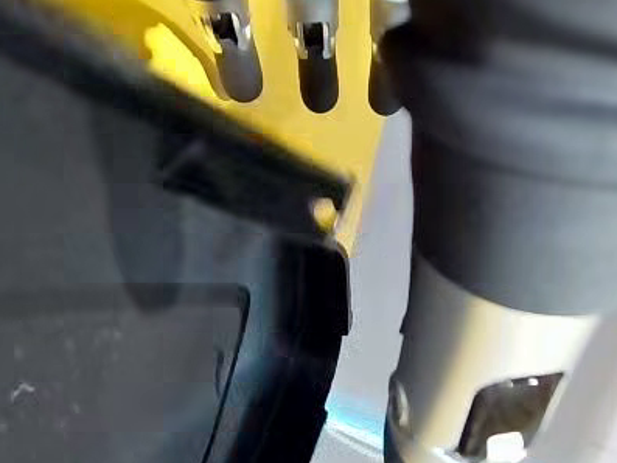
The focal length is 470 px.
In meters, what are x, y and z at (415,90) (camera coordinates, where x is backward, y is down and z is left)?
(-0.061, -0.019, -0.014)

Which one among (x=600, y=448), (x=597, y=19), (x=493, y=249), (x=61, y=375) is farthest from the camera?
(x=600, y=448)

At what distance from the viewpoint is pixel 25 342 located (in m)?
0.11

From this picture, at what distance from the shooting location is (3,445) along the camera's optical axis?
5.20 inches

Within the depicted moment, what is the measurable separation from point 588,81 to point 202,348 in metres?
0.12

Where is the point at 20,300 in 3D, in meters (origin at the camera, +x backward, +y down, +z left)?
(-0.130, 0.017, 0.071)

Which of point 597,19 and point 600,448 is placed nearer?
point 597,19

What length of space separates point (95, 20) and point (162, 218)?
0.233 ft

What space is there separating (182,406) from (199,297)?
0.101ft

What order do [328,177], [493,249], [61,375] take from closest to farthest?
[493,249]
[61,375]
[328,177]

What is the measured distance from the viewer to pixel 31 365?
9.8cm

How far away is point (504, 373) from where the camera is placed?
0.07 metres

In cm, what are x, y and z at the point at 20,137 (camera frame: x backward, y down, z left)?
(-12.2, -2.2, 6.7)

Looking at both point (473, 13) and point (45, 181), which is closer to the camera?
point (473, 13)

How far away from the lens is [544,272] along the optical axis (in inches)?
2.48

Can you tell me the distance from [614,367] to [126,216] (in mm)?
524

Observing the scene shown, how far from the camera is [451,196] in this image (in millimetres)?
66

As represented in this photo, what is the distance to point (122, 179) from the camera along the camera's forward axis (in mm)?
105

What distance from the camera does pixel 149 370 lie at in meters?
0.12

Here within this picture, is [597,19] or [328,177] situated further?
[328,177]

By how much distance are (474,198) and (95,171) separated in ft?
0.24

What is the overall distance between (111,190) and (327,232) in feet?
0.23

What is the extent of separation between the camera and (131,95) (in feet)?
0.33
